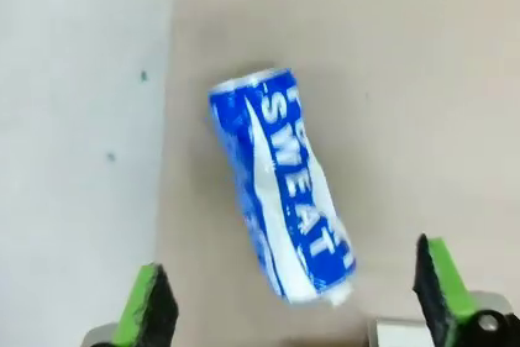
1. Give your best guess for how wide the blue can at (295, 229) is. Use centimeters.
It measures about 5.1 cm.
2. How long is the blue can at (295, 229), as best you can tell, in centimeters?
Roughly 12.9 cm.
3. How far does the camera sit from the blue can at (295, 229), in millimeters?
Approximately 240 mm.
